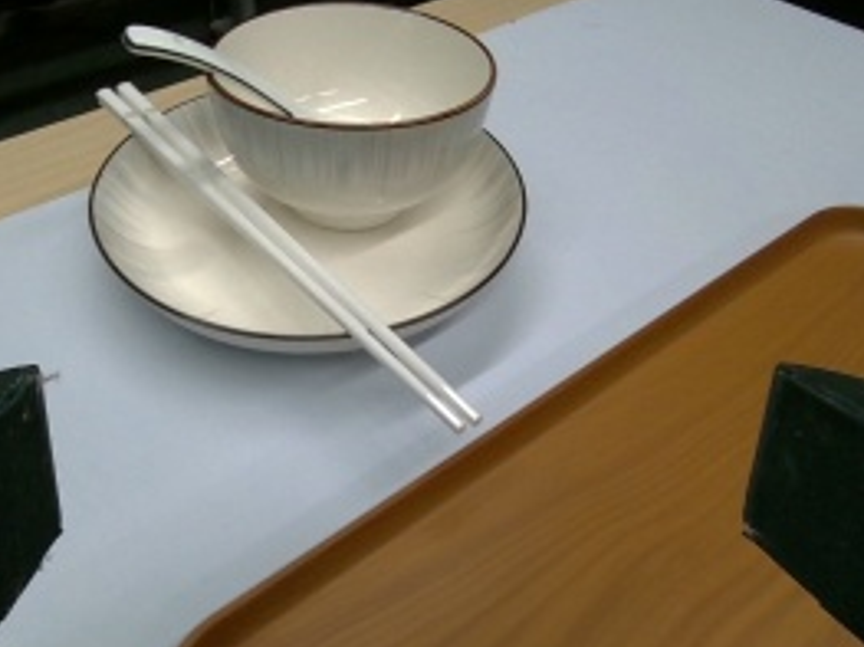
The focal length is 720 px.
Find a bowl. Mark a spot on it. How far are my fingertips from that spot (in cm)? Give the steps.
Where the fingertips would meet: at (415, 400), depth ≈ 11.2 cm
Bowl: at (392, 73), depth ≈ 32.2 cm
Forward = object depth - fingertip depth = 32.2 - 11.2 = 21.0 cm
Right of the fingertips ≈ 0.9 cm
Down from the fingertips ≈ -14.4 cm
Total distance = sqrt(forward^2 + right^2 + down^2) = sqrt(21.0^2 + 0.9^2 + (-14.4)^2) = 25.5 cm
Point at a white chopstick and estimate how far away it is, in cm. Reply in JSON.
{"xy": [169, 146], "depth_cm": 30.6}
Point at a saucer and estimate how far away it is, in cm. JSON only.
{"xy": [415, 264], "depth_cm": 30.3}
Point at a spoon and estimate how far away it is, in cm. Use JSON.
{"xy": [149, 41], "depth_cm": 25.7}
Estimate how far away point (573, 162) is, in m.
0.37
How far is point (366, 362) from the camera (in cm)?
27.5
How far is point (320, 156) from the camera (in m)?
0.26
